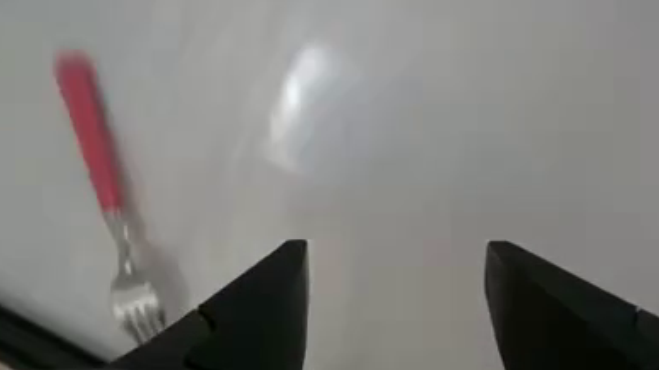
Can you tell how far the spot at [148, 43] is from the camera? About 38.8 centimeters.
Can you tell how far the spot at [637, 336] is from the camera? About 6.6 centimeters.
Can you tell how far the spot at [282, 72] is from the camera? About 37.6 centimeters.
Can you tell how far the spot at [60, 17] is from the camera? About 39.5 centimeters.
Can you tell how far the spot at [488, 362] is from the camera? About 35.2 centimeters.
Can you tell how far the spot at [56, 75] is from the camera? About 39.2 centimeters.
